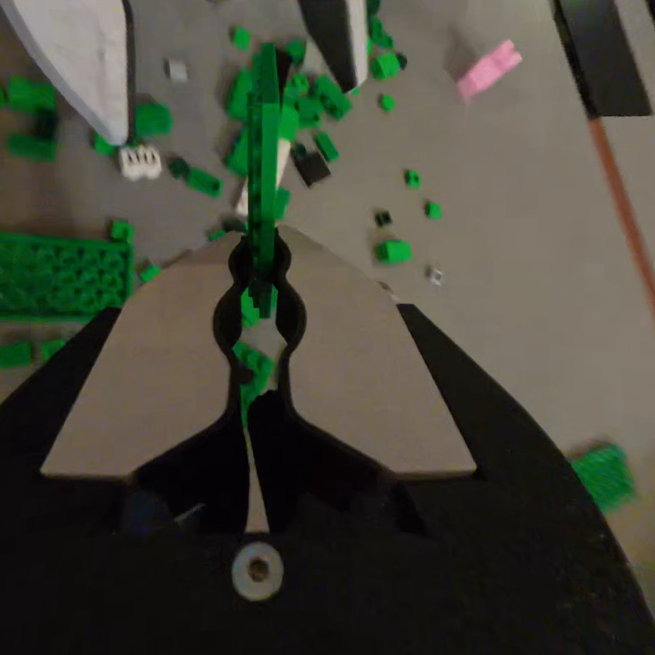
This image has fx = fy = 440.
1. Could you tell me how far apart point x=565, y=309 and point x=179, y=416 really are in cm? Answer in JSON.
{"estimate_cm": 31.8}
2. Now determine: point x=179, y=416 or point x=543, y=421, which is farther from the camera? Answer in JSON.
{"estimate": "point x=543, y=421"}
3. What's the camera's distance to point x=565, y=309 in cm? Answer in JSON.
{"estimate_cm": 33.0}
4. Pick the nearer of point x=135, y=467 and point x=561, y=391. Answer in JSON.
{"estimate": "point x=135, y=467"}
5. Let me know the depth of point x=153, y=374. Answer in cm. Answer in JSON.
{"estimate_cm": 7.7}
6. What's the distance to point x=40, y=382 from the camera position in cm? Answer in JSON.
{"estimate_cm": 7.3}
